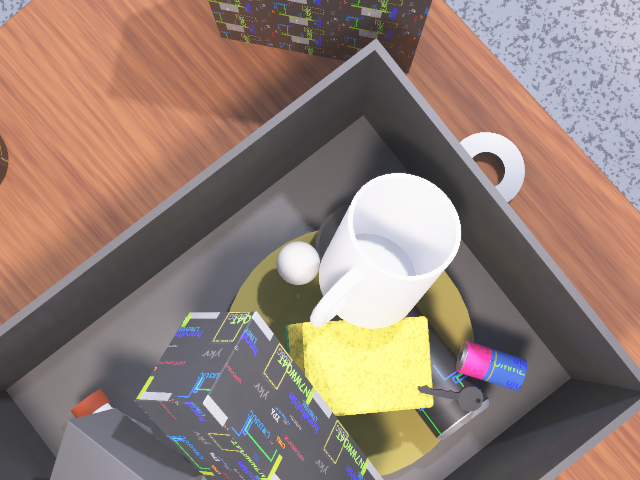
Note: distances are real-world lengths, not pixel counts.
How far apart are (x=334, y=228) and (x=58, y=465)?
293 mm

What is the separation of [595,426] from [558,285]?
0.097 m

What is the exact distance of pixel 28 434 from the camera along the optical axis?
2.889ft

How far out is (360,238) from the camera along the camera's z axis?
31.99 inches

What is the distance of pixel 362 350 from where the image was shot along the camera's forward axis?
0.791 m

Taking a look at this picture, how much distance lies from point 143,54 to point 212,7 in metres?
0.114

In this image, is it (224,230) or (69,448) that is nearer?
(69,448)

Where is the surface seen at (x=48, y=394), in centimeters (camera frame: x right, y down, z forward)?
(-23.3, 13.2, 90.9)

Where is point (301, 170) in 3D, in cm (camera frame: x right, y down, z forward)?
(-1.6, -6.1, 92.4)

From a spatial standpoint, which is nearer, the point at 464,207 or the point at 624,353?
the point at 624,353

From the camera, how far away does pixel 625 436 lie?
90.6 cm

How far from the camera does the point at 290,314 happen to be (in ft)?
2.984

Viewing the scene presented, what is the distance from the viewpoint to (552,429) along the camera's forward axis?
0.786 metres

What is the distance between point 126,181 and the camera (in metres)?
0.927

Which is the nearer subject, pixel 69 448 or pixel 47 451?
pixel 69 448

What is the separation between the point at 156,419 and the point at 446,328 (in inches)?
11.81

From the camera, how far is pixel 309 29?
2.813 ft
